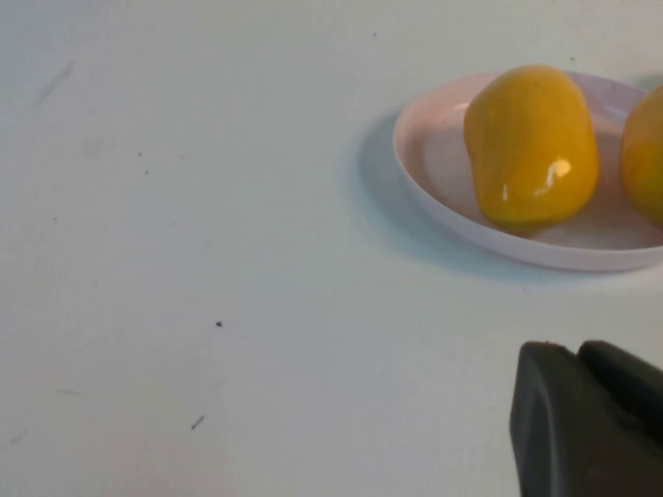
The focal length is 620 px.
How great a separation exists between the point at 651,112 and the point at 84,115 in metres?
0.342

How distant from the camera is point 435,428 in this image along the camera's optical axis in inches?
9.43

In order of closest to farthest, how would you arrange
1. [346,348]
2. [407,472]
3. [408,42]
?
[407,472], [346,348], [408,42]

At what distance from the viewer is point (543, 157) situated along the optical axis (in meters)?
0.287

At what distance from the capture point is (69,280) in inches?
11.99

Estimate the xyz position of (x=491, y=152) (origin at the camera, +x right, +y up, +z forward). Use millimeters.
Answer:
(79, 51, 304)

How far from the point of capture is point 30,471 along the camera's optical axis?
0.230m

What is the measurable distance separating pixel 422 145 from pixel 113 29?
0.998ft

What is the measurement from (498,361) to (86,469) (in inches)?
6.54

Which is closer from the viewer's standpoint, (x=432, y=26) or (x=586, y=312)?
(x=586, y=312)

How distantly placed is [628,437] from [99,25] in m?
0.559

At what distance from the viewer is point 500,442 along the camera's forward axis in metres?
0.235

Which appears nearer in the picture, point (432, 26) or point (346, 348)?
point (346, 348)

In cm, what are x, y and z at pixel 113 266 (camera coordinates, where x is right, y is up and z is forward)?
(-10.6, -0.5, 31.1)

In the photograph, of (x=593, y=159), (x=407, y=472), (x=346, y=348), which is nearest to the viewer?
(x=407, y=472)

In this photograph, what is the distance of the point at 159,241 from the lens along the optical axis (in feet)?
1.064

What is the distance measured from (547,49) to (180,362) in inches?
14.90

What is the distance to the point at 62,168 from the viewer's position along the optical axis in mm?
376

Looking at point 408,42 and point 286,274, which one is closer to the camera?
point 286,274

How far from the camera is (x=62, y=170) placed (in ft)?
1.228

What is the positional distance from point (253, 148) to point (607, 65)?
271 mm

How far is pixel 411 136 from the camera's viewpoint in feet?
1.253

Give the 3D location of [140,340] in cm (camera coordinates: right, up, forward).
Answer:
(-8.2, -3.7, 27.5)
